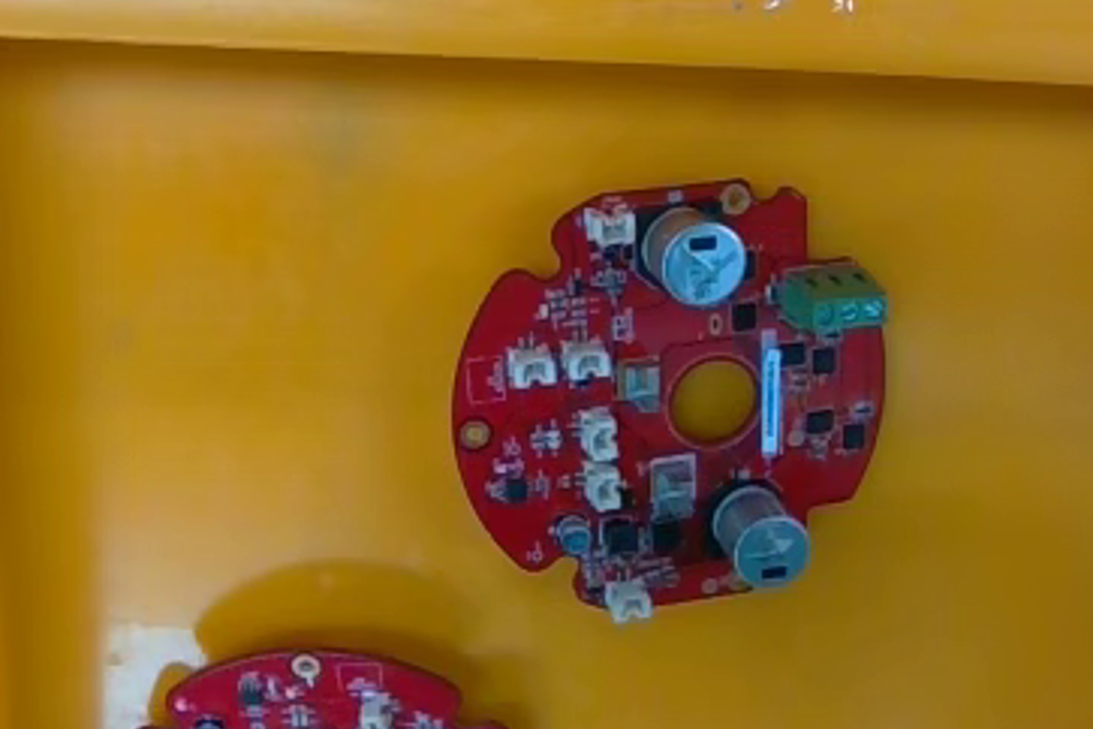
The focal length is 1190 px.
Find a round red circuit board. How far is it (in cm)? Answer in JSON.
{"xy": [534, 387], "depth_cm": 23.6}
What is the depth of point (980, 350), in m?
0.248
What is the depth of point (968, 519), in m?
0.260
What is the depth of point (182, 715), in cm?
26.5
